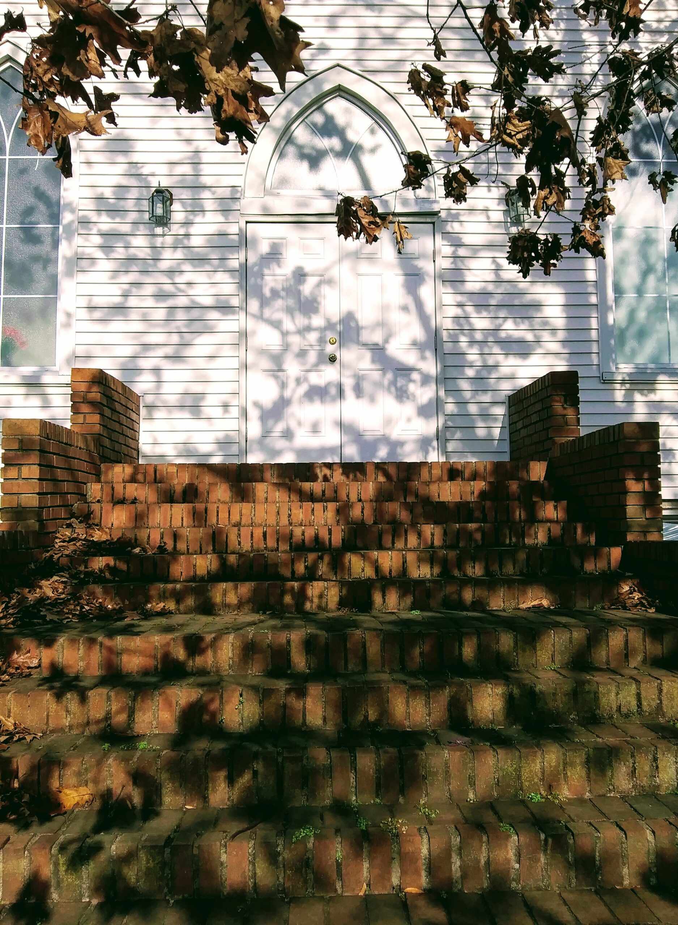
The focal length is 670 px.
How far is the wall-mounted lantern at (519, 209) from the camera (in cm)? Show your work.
Edge pixels: (514, 187), (523, 226)
Physical size ≈ 36.4 cm
Size in pixels = √((523 − 514)² + (226 − 187)²) = 40 px
Distance from the camera = focal length × physical size / size in pixels = 670 × 36.4 / 40 = 609.7 cm
